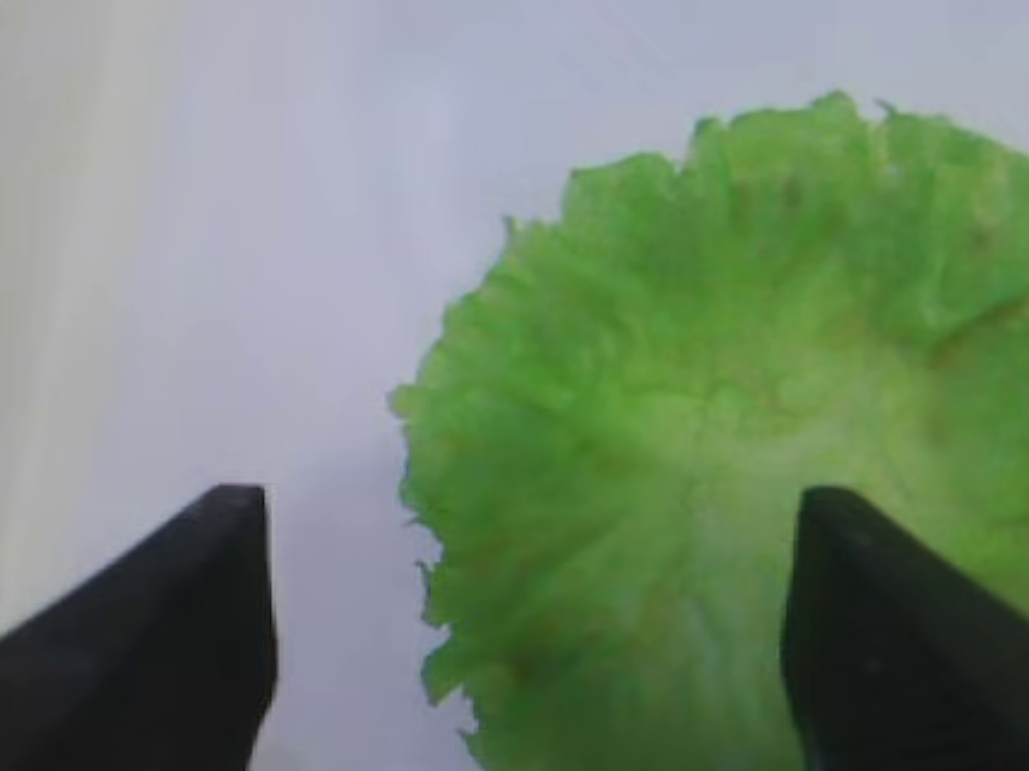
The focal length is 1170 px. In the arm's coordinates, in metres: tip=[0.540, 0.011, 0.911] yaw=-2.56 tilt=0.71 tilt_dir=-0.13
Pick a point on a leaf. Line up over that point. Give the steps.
Leaf: at (792, 371)
Where the gripper would land: (722, 532)
Gap right in the picture: about 0.009 m
Gap up in the picture: about 0.023 m
Picture right, in the arm's axes = (cos(yaw), sin(yaw)) = (cos(-2.56), sin(-2.56)) = (-0.836, -0.549)
Picture up, in the arm's axes = (-sin(yaw), cos(yaw)) = (0.549, -0.836)
Move = gap right * picture right + gap up * picture up = 0.009 * (-0.836, -0.549) + 0.023 * (0.549, -0.836) = (0.005, -0.024) m
Target = tip + move = (0.540, 0.011) + (0.005, -0.024) = (0.545, -0.013) m
Distance to move = sqrt(0.005^2 + (-0.024)^2) = 0.025 m
Lined up to begin with (within 0.02 m)? 0.025 >= 0.02, so no
